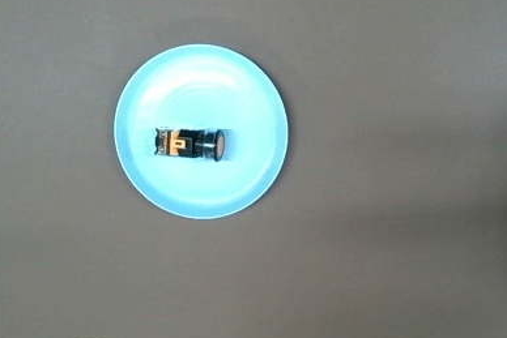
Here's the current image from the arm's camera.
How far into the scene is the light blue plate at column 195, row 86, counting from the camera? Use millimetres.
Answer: Estimated at 541 mm.
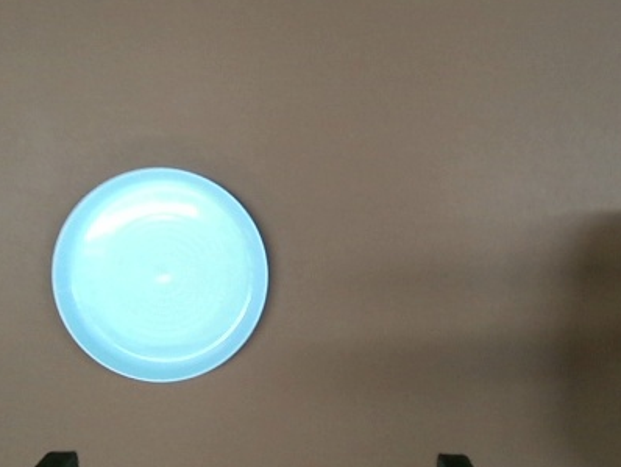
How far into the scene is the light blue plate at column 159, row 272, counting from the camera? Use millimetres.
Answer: Estimated at 535 mm.
